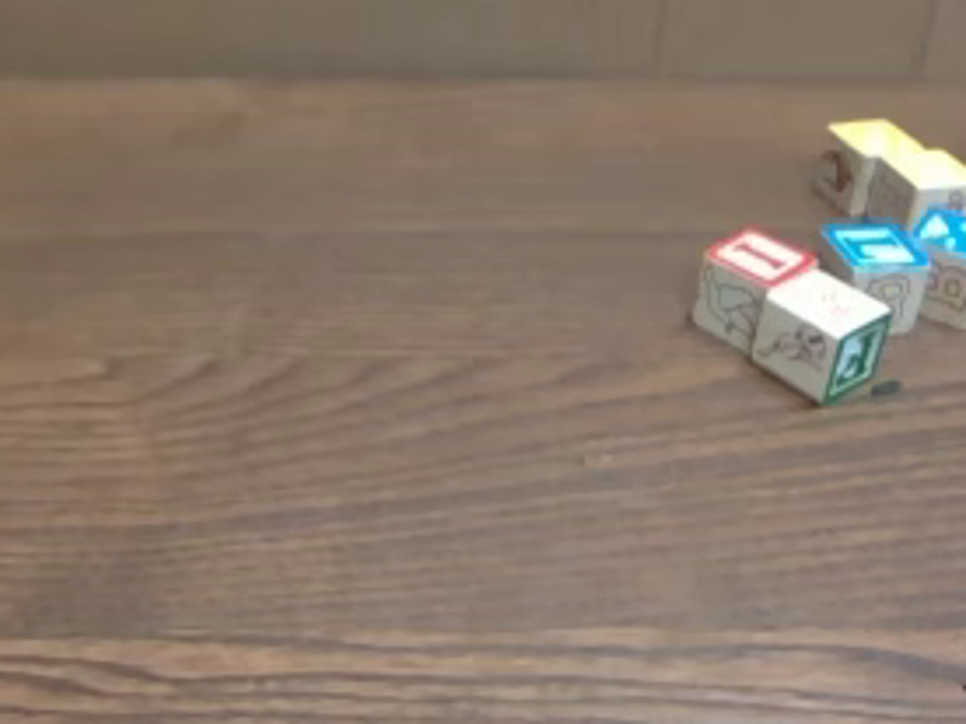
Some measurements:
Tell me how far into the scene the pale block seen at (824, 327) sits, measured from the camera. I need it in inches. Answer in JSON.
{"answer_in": 14.6}
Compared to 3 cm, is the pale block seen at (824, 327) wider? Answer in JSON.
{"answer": true}
